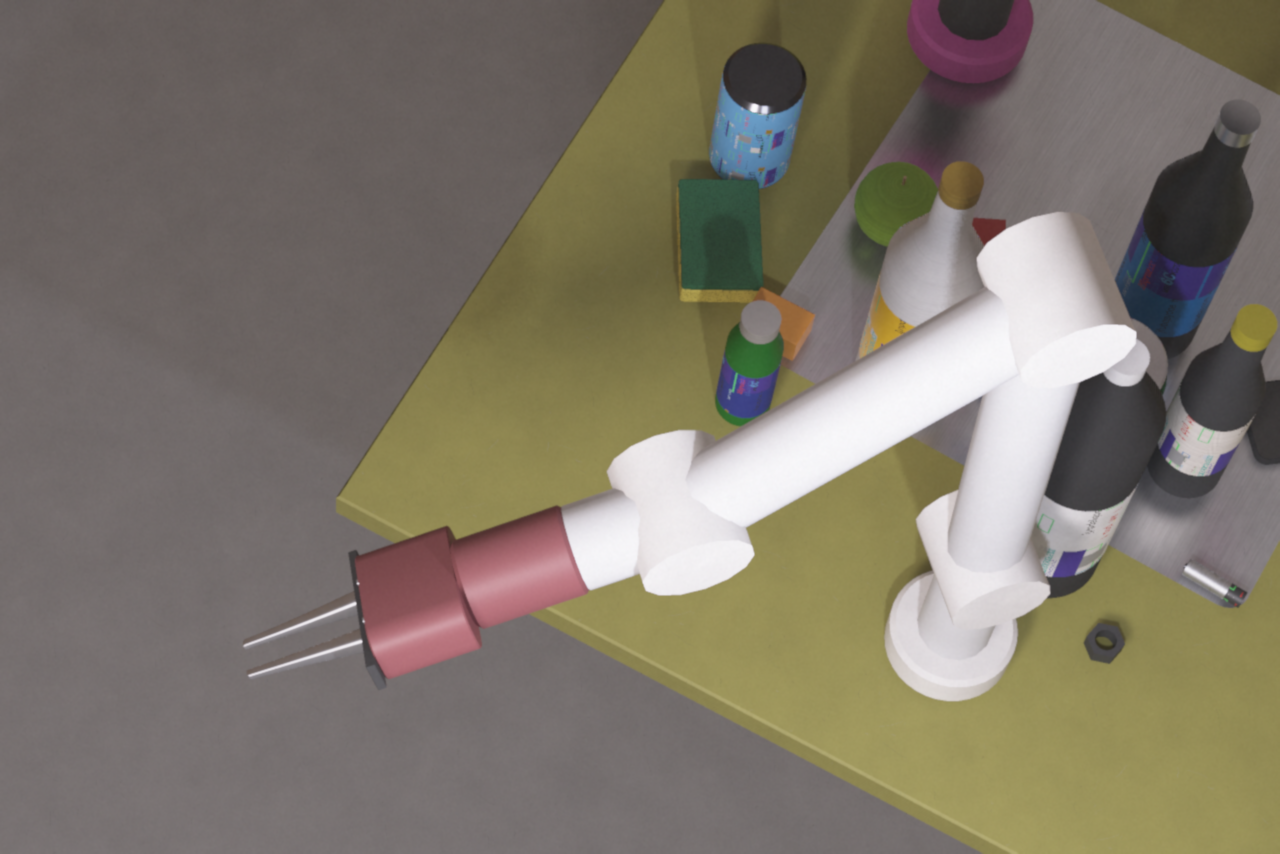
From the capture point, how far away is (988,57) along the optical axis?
259.9 centimetres

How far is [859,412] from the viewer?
1933 millimetres

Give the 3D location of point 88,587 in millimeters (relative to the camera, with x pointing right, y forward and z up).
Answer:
(-584, 3357, -170)

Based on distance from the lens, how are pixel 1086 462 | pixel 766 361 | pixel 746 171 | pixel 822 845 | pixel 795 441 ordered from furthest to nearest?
pixel 822 845 > pixel 746 171 > pixel 766 361 > pixel 1086 462 > pixel 795 441

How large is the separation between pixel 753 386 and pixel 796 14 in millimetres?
397

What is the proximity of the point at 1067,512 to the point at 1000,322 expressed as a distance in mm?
423

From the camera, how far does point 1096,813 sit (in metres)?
2.344

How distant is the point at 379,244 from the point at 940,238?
1395mm

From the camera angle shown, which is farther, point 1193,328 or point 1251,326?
point 1193,328

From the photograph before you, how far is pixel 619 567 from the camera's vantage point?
1995 mm

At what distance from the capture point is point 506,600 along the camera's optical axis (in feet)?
6.544

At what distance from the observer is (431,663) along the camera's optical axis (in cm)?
200.1

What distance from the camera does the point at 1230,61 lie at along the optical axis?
8.718 ft

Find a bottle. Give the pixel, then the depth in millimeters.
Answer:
[750,364], 2380 millimeters

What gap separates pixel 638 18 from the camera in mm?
3735

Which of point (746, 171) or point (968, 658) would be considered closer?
point (968, 658)

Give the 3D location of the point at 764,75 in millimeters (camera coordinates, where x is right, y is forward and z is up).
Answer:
(97, 2471, 274)

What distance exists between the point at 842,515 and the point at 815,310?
0.591 feet
